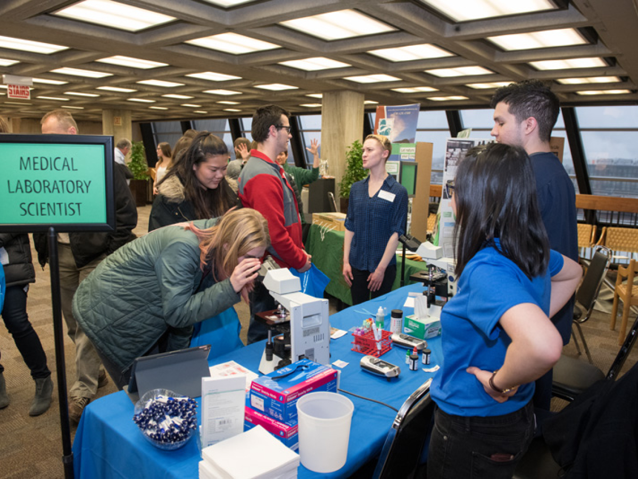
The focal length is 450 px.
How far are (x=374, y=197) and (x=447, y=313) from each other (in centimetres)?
191

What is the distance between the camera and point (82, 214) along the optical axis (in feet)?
4.50

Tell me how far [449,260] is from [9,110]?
51.6 feet

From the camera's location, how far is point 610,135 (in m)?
8.06

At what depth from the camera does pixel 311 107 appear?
11.4 metres

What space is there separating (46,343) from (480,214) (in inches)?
144

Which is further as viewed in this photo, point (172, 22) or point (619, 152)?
point (619, 152)

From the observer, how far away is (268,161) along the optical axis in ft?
8.61

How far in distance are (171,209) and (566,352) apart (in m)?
3.39

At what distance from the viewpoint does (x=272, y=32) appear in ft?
14.9

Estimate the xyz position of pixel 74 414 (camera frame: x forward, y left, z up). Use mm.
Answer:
(2433, 1332, -955)

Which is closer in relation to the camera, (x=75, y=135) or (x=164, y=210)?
(x=75, y=135)

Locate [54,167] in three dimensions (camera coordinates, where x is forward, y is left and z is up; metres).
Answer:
(1.32, 0.78, 0.21)

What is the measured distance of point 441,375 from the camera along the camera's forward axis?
1.18 metres

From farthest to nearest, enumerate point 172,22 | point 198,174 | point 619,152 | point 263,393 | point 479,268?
point 619,152 → point 172,22 → point 198,174 → point 263,393 → point 479,268

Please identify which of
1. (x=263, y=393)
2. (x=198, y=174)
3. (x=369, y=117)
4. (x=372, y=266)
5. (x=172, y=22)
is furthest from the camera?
(x=369, y=117)

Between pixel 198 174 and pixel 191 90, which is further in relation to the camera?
pixel 191 90

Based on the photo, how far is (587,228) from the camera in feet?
22.0

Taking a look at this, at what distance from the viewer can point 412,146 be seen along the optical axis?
14.2 ft

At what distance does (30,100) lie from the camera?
10.7m

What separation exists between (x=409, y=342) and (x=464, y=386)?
795mm

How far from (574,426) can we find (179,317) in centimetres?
128

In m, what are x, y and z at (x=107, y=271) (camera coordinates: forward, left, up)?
(1.76, 0.83, -0.13)
